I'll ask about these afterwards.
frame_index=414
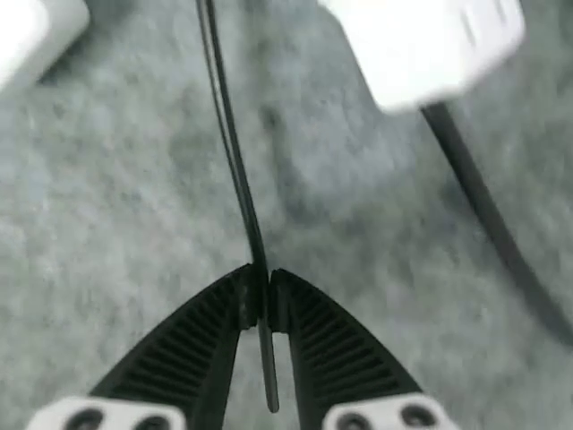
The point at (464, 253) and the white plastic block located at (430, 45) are seven centimetres apart.
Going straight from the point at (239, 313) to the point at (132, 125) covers six centimetres.
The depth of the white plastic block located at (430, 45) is eight centimetres.
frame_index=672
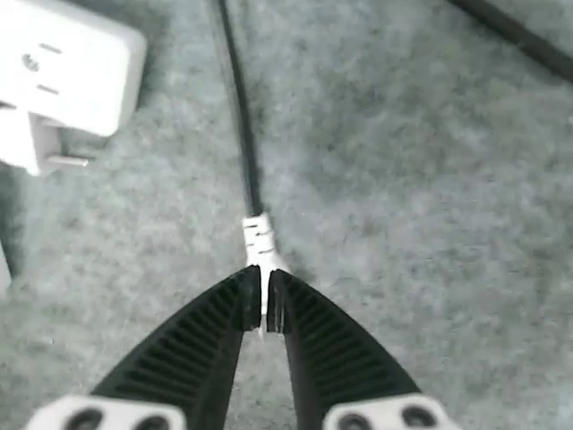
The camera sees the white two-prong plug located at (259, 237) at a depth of sixteen centimetres.
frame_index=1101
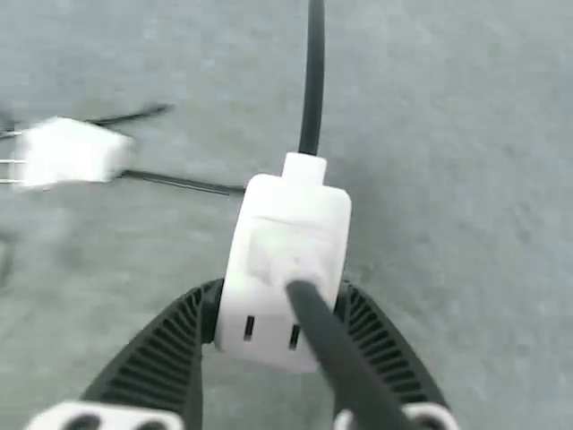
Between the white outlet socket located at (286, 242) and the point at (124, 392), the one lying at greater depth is the white outlet socket located at (286, 242).
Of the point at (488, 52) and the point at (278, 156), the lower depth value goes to the point at (278, 156).
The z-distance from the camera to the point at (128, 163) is twenty-five centimetres.
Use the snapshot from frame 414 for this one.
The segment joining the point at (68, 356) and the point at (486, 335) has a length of fifteen centimetres.
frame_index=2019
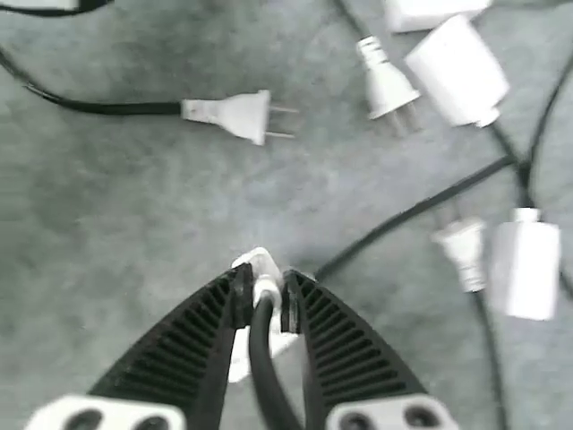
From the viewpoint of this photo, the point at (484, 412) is twenty-three centimetres away.
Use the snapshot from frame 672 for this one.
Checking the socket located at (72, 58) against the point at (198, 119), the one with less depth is the socket located at (72, 58).
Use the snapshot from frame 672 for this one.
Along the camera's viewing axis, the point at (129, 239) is sixteen centimetres out.
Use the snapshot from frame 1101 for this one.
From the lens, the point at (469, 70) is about thirty-one centimetres away.
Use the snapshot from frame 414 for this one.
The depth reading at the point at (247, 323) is eleven centimetres.
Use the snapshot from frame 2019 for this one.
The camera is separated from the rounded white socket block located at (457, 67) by twenty-one centimetres.
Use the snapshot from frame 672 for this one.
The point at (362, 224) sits fifteen centimetres from the camera.
